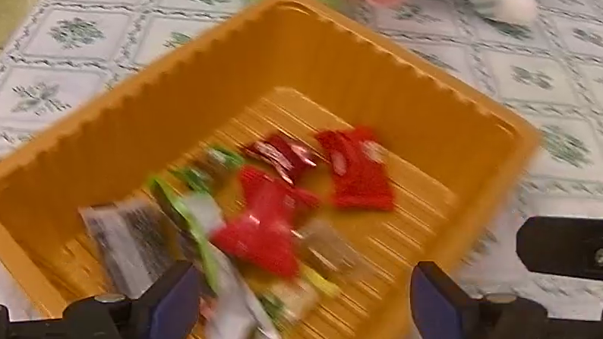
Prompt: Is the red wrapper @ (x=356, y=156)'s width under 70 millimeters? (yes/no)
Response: yes

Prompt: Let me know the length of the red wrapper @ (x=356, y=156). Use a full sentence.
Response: The estimated length of the red wrapper @ (x=356, y=156) is 50 millimeters.

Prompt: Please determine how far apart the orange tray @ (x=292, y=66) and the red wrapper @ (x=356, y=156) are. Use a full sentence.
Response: Between the orange tray @ (x=292, y=66) and the red wrapper @ (x=356, y=156), the distance is 99 millimeters.

